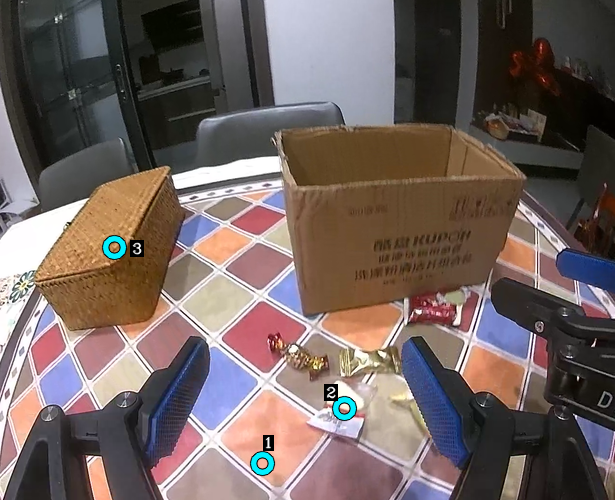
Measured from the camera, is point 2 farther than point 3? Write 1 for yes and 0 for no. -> 0
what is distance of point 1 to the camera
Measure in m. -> 0.188
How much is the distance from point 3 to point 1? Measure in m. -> 0.261
